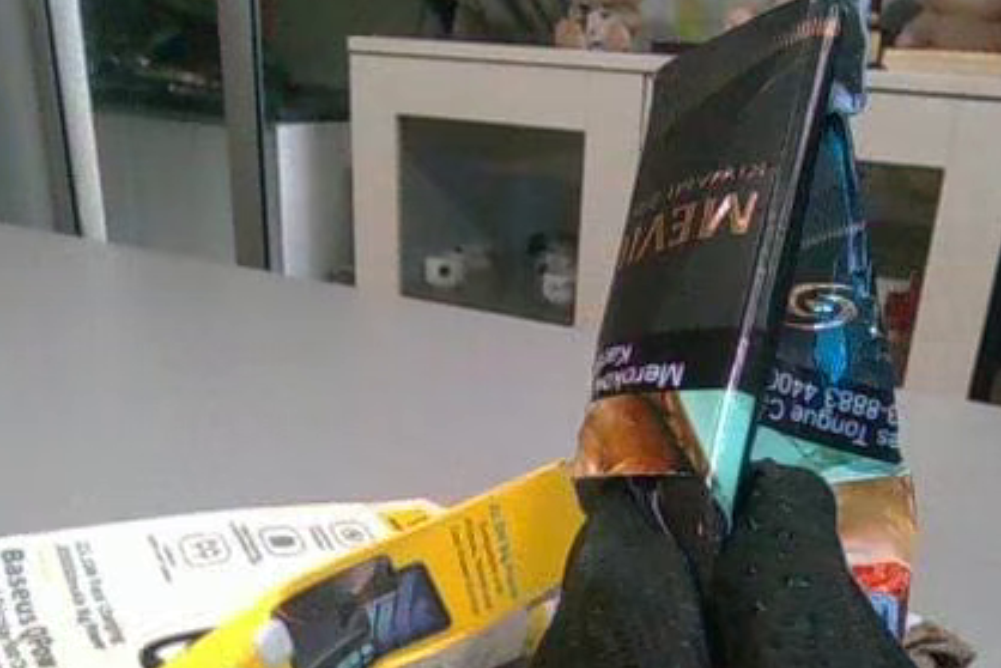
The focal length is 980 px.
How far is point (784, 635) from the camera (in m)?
0.070
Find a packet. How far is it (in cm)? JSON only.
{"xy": [738, 338], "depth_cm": 10.2}
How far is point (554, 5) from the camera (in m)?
1.388
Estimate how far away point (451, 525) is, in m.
0.255
